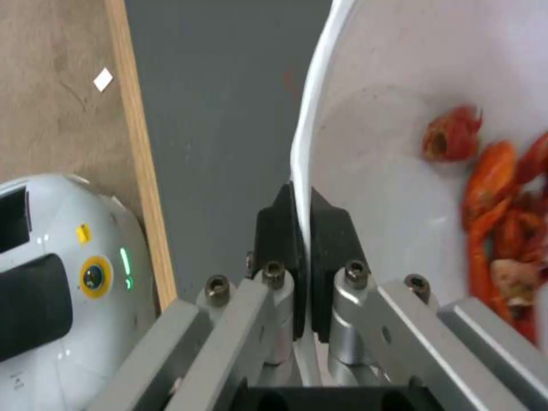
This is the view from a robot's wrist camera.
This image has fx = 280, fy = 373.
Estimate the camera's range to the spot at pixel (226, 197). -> 23 cm.
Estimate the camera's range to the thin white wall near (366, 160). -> 20 cm.
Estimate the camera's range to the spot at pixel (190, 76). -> 24 cm.
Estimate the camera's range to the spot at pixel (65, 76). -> 104 cm.
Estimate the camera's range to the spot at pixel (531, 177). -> 20 cm.
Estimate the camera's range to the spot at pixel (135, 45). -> 25 cm.
